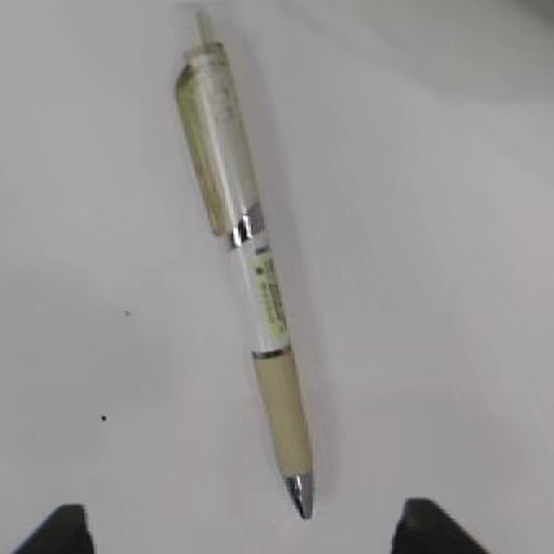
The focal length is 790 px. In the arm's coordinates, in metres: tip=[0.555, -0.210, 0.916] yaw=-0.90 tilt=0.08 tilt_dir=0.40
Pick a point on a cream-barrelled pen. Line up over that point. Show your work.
Cream-barrelled pen: pixel (204, 89)
Spot straight below the gripper: (222, 307)
Error right in the picture ≈ -0.004 m
Error up in the picture ≈ 0.061 m
Picture right, in the arm's axes = (cos(yaw), sin(yaw)) = (cos(-0.90), sin(-0.90)) = (0.622, -0.783)
Picture up, in the arm's axes = (-sin(yaw), cos(yaw)) = (0.783, 0.622)
Move = error right × picture right + error up × picture up = -0.004 × (0.622, -0.783) + 0.061 × (0.783, 0.622) = (0.045, 0.041) m
New position = tip + move = (0.555, -0.210) + (0.045, 0.041) = (0.600, -0.169) m
Distance to move = √(0.045² + 0.041²) = 0.061 m
Lined up to begin with (within 0.02 m)? 0.061 ≥ 0.02, so no
